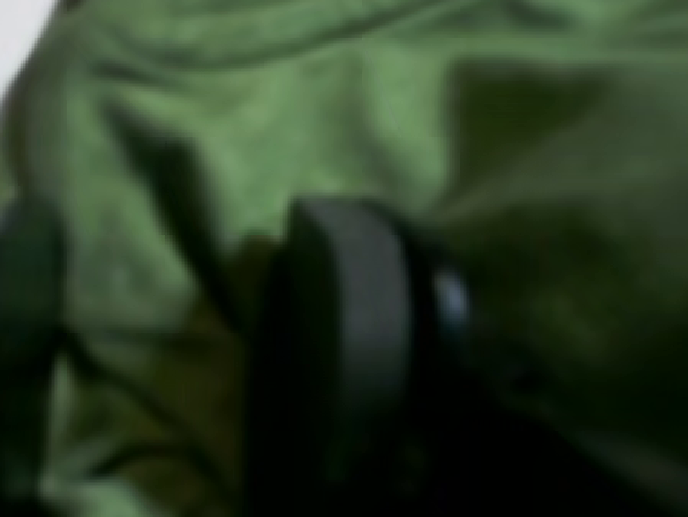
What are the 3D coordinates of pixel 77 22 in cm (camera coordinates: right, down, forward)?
(-4.3, -3.8, 13.0)

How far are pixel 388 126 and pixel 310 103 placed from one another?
1.3 cm

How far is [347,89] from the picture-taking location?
0.139 m

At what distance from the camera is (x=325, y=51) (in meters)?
0.140

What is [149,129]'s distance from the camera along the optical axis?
0.399ft

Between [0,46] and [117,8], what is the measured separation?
0.021 m

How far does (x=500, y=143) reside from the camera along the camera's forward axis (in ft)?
0.476

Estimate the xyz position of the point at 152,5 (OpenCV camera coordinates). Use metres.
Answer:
(-0.031, -0.040, 0.131)

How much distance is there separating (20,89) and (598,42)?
99mm

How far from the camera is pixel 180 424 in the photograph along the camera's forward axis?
11.0cm

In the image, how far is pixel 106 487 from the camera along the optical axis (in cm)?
10.6

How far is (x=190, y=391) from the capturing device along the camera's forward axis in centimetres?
11.2

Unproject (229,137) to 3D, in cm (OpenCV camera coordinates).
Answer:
(-1.8, -1.8, 12.6)

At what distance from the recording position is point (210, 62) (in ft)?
0.427

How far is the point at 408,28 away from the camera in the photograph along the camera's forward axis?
14.7 cm
